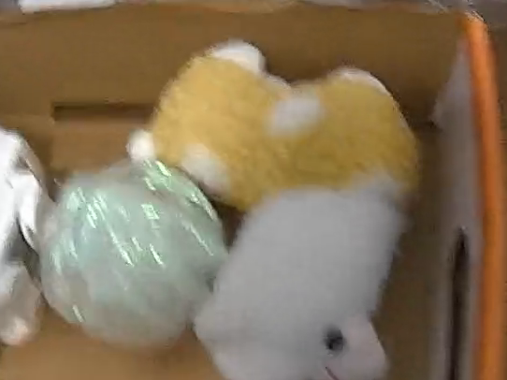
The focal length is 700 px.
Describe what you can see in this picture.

Several soft-looking items lie in a brown cardboard box, including a fuzzy yellow and white plush, a white plush with a dark eye, and a pale green rounded item with a shiny, plastic-like surface. Something white is partly in view at the left edge, and the picture is a little blurry.

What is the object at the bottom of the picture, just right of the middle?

It is a white plush toy with a dark eye.

Grasp planning: width of the green ball at (138, 250)?

Roughly 6.5 centimetres

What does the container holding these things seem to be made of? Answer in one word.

Cardboard

